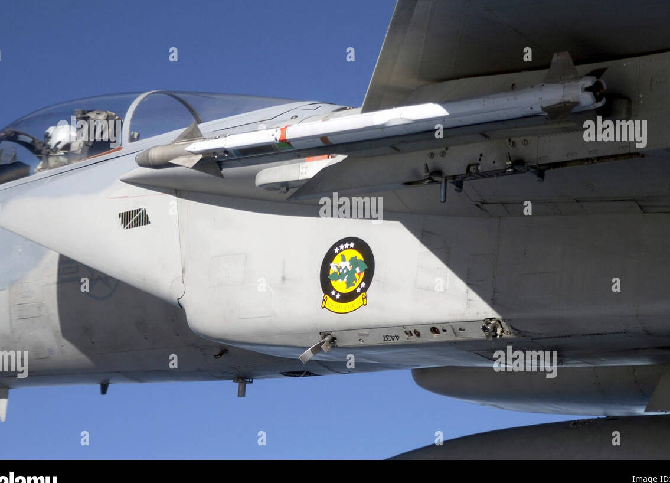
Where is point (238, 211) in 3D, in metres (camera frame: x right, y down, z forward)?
(-0.80, -0.25, 7.60)

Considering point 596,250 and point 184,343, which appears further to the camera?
point 184,343

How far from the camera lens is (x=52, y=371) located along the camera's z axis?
933cm

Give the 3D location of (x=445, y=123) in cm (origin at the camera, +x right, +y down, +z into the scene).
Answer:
(63, -67, 518)

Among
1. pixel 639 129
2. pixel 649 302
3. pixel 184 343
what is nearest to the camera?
pixel 639 129

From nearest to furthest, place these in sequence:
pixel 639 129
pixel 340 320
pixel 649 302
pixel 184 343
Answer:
pixel 639 129
pixel 649 302
pixel 340 320
pixel 184 343

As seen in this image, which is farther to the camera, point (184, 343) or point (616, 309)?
point (184, 343)

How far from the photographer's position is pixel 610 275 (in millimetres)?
6032

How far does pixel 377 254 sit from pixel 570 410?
2.87m

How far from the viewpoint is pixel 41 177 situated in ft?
28.7

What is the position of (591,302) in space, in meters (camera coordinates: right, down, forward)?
(1.71, 0.41, 6.07)

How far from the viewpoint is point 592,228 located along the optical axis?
6.14 meters

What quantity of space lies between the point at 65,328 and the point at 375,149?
455 centimetres

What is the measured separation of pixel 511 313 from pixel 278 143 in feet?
6.59

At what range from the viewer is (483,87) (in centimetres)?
567

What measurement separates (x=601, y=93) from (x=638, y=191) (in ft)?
3.90

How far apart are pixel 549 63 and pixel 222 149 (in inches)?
85.7

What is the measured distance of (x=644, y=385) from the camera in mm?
7711

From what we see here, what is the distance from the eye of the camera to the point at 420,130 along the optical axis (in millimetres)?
5293

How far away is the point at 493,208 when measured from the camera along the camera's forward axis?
641cm

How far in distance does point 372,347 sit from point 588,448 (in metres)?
1.73

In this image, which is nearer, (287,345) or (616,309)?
(616,309)

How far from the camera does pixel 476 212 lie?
21.4 feet
